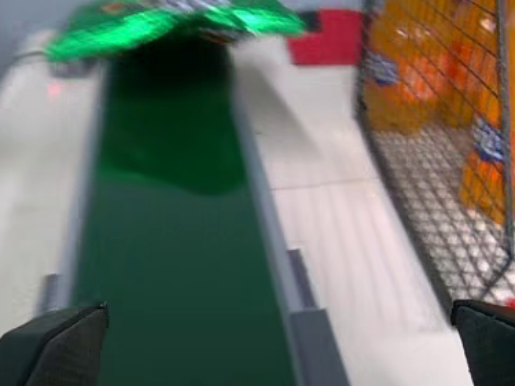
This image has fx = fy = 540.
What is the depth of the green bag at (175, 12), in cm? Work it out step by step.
Actual size ≈ 14.4 cm
Edge pixels: (67, 25), (277, 0)
Apparent size = sqrt((277 - 67)^2 + (25 - 0)^2) = 211 px
Depth = focal length * actual size / apparent size = 540 * 14.4 / 211 = 36.9 cm
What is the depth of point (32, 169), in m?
0.434
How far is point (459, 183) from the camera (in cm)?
37.6
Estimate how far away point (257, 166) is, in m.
0.274
